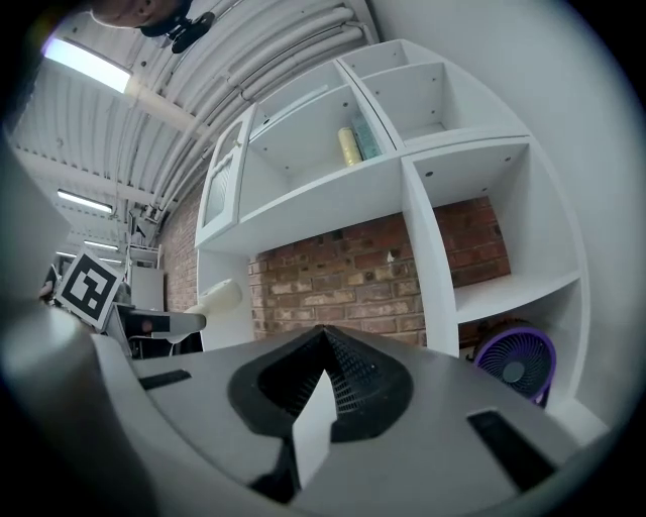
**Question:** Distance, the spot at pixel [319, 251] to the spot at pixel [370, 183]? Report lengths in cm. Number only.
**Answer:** 38.5

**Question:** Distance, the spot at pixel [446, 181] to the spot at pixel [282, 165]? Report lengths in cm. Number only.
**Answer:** 59.8

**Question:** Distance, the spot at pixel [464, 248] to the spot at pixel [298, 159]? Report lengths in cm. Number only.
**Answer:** 70.2

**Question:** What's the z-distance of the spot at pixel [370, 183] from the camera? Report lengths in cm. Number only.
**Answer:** 28.9

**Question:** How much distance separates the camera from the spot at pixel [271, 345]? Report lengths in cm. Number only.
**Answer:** 7.4

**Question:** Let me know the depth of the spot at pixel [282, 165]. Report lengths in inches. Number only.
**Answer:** 23.2

